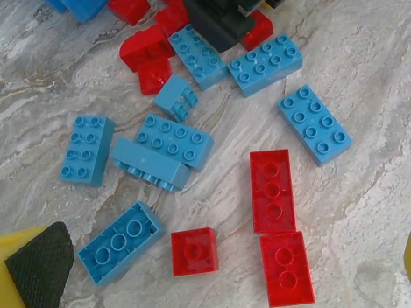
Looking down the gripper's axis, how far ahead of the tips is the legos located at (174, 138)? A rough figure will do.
It's 19 cm.
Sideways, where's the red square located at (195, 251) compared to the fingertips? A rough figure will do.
Roughly 3 cm left.
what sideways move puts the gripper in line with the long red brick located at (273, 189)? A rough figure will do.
Probably 3 cm right.
